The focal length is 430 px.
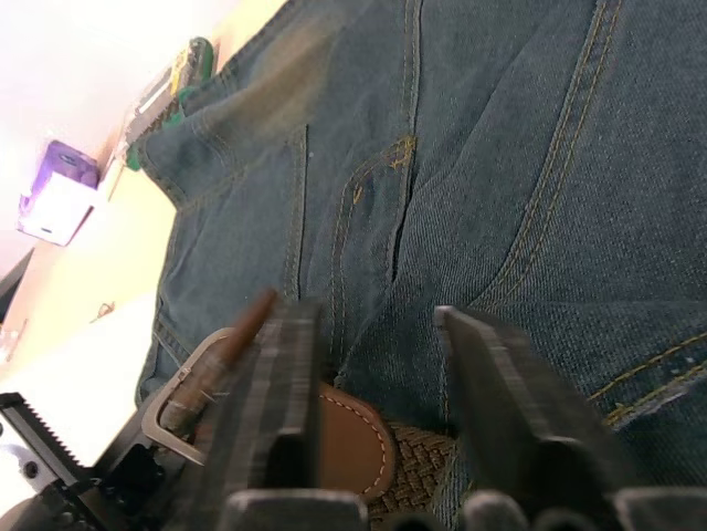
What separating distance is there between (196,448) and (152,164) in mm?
290

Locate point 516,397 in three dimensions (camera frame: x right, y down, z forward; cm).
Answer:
(2.5, 2.0, 6.6)

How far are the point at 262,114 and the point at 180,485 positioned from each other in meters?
0.259

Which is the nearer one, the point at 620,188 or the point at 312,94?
the point at 620,188

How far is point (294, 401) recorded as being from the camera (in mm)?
64

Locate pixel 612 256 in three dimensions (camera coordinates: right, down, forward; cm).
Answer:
(8.1, -0.4, 13.5)

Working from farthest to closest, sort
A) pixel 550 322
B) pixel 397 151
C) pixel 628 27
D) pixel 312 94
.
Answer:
1. pixel 312 94
2. pixel 397 151
3. pixel 628 27
4. pixel 550 322

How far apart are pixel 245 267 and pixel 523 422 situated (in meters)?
0.229

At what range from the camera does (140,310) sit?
35.3cm

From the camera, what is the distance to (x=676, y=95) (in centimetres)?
14.1

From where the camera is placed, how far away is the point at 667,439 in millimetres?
97

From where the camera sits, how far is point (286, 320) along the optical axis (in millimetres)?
86

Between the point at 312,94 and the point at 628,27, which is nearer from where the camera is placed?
the point at 628,27

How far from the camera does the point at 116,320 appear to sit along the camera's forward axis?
377 millimetres

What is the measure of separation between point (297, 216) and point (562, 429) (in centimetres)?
20.9

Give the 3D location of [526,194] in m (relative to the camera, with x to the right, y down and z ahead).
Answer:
(0.064, -0.027, 0.161)

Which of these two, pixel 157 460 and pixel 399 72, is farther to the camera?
pixel 399 72

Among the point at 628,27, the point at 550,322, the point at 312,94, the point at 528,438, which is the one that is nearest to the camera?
the point at 528,438

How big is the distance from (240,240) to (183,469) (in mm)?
163

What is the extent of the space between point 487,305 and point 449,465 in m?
0.055

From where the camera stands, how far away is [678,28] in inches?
5.80

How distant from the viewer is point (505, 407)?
0.224ft

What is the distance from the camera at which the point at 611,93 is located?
0.155 meters
